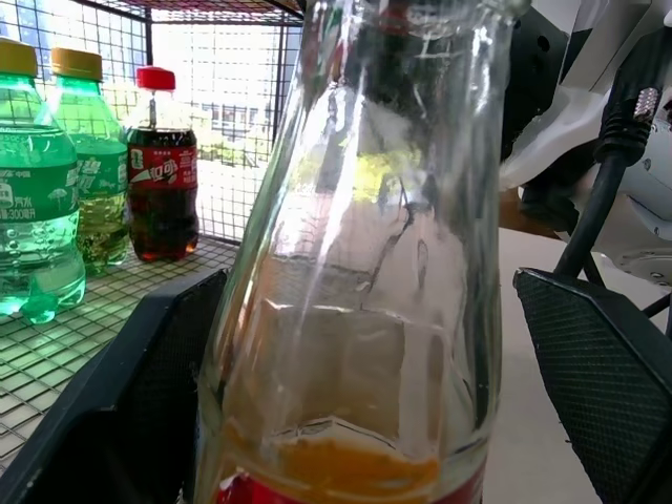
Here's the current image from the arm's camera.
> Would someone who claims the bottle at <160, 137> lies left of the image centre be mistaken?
no
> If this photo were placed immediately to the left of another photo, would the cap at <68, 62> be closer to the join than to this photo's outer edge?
no
